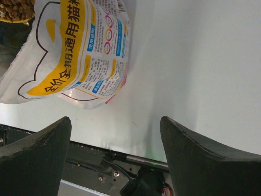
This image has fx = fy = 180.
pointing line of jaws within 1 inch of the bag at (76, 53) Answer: no
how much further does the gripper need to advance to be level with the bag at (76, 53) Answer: Still 9.7 centimeters.
